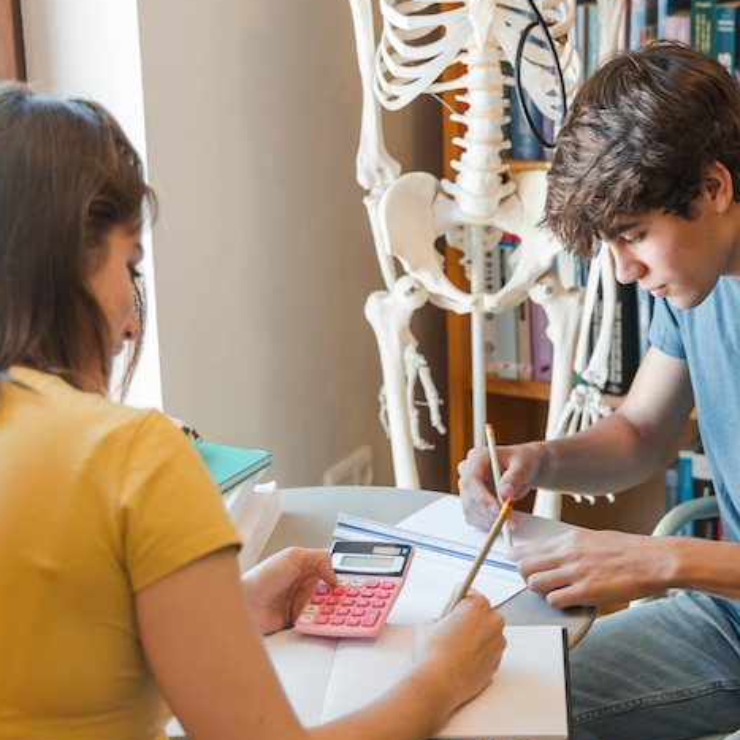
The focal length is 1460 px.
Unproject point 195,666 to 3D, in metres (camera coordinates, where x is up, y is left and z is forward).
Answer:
(-0.19, 0.11, 0.95)

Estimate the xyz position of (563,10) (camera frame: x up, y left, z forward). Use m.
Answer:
(0.51, -0.27, 2.06)

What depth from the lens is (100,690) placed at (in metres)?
0.98

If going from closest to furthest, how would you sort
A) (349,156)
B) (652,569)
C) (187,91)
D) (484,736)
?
(484,736)
(652,569)
(187,91)
(349,156)

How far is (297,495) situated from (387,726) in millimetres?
680

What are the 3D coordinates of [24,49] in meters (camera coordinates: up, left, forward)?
(0.47, 0.50, 2.14)

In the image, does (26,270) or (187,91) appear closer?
(26,270)

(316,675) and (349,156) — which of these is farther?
(349,156)

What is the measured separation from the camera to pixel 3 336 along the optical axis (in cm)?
102

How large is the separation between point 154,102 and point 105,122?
1.03 metres

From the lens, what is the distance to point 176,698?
3.14ft

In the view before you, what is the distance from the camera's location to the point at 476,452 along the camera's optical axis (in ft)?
5.57

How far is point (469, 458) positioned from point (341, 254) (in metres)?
0.93

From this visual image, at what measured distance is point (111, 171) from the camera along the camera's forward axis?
1046mm

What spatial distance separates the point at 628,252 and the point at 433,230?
64 cm

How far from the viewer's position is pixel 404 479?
7.28ft

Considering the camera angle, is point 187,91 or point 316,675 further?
point 187,91

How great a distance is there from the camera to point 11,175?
1020 millimetres

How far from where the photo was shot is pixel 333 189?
252 cm

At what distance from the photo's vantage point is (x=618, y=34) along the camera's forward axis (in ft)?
6.93

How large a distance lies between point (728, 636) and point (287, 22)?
3.97 ft

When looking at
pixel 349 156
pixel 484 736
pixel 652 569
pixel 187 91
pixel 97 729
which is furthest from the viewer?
pixel 349 156

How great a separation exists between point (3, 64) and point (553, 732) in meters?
1.37
